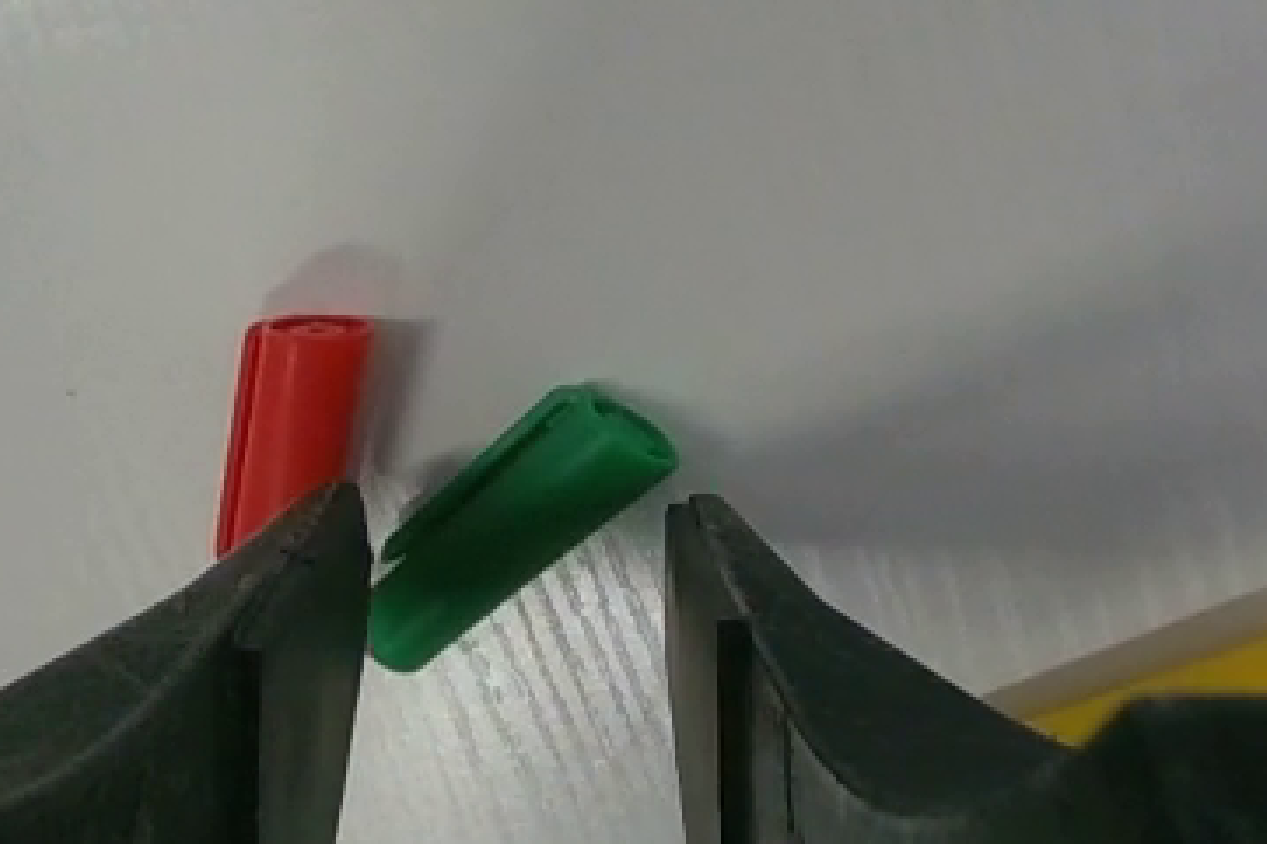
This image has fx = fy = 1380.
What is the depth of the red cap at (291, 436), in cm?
15.8
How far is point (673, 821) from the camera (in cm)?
16.8
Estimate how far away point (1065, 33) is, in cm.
13.3
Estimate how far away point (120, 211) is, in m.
0.15
